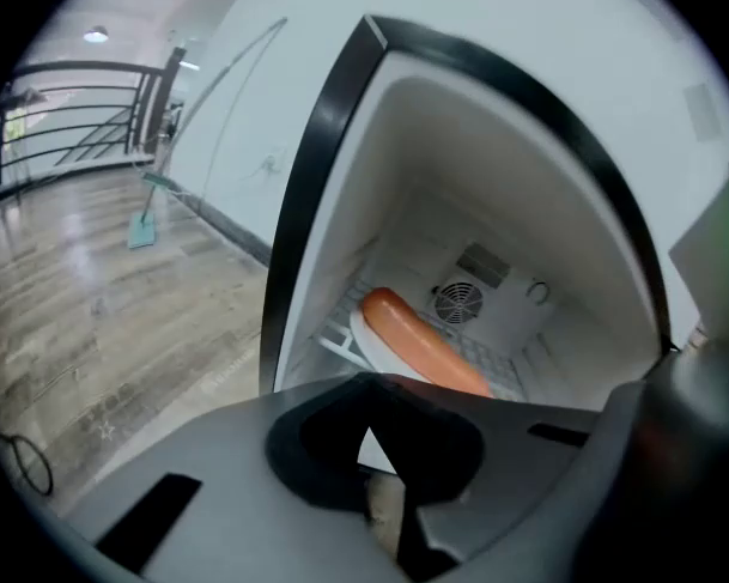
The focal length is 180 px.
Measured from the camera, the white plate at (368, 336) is 0.177 metres away.
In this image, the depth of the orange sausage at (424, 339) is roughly 0.171 metres.
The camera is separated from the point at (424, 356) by 0.167 metres.
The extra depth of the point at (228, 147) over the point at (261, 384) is 0.285 metres.
